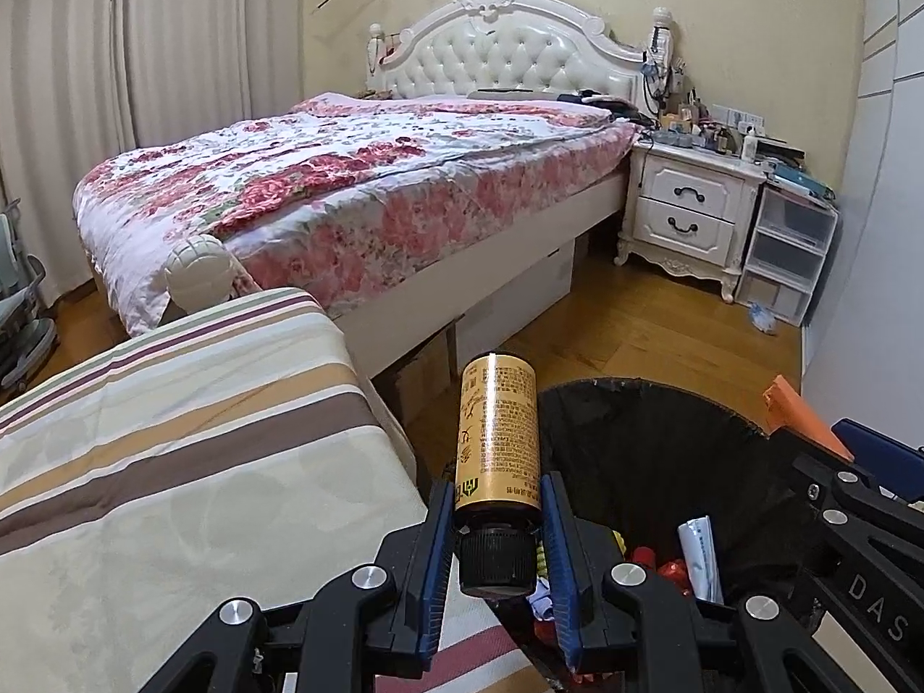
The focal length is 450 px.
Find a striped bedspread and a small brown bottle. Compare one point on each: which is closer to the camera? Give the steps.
Striped bedspread: at (211, 459), depth ~ 19.6 cm
Small brown bottle: at (497, 469), depth ~ 11.2 cm
Compare the depths: 11.2 < 19.6
Closer to the camera: small brown bottle
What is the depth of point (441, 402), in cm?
116.1
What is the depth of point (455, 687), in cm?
12.7
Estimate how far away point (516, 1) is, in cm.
163.2
